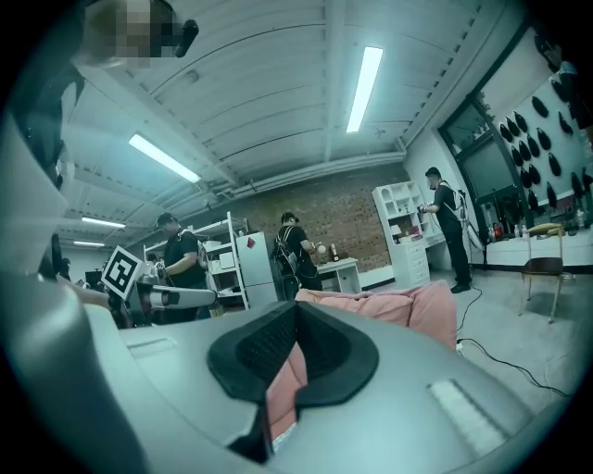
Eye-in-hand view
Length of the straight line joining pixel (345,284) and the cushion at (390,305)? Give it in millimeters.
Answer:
Close to 2211 mm.
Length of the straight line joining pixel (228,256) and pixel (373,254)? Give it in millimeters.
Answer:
Close to 2734 mm.
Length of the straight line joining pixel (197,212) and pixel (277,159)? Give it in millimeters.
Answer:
Close to 2317 mm.
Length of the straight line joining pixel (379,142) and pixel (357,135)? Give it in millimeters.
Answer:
Close to 675 mm.
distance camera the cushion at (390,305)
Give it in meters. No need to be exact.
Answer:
Looks like 0.39 m.
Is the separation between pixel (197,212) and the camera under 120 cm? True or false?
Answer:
false
